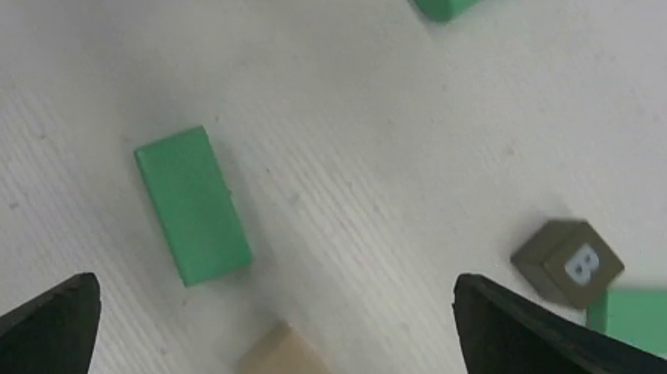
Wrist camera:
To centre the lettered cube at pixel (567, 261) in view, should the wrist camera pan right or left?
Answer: Right.
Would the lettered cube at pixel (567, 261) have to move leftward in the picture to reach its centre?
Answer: Yes.
